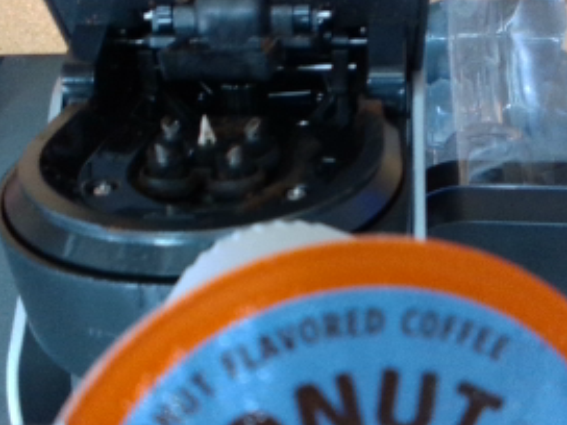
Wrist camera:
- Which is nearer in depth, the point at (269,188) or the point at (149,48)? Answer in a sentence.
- Of the point at (149,48) and the point at (269,188), the one nearer the lens is the point at (269,188).
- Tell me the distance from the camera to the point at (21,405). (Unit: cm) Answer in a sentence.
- The image puts the point at (21,405) at a depth of 18.4 centimetres.
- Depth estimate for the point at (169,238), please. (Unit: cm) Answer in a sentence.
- By my estimate, the point at (169,238) is 12.8 centimetres from the camera.
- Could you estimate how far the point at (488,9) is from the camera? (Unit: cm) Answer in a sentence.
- The point at (488,9) has a depth from the camera of 30.3 centimetres.
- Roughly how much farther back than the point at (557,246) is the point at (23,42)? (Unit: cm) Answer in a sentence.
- The range offset of the point at (23,42) beyond the point at (557,246) is 36.5 centimetres.
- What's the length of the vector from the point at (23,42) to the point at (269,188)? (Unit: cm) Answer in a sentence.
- The distance from the point at (23,42) to the point at (269,188) is 53.1 centimetres.
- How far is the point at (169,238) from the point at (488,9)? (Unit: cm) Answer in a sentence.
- The distance separating the point at (169,238) and the point at (488,9) is roughly 23.5 centimetres.
